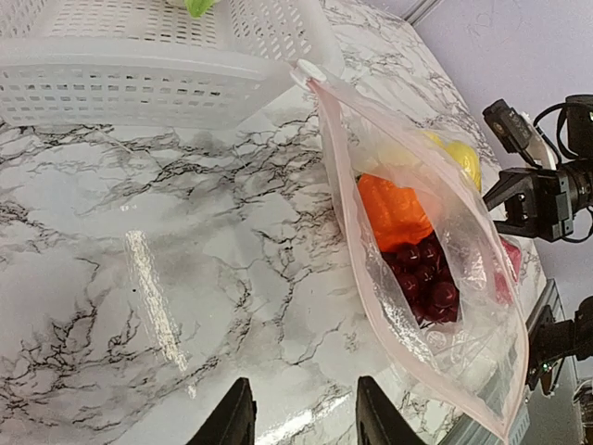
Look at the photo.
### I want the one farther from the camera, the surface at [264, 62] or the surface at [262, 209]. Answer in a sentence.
The surface at [262, 209] is further away.

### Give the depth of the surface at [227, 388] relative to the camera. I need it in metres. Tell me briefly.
Maybe 0.177 m.

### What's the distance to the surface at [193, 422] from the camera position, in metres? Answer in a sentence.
Its depth is about 0.158 m.

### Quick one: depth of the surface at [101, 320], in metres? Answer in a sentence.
The camera is 0.154 m from the surface at [101, 320].

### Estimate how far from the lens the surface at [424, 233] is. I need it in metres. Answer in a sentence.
I'd say 0.232 m.

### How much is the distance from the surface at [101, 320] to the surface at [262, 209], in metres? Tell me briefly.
Close to 0.141 m.

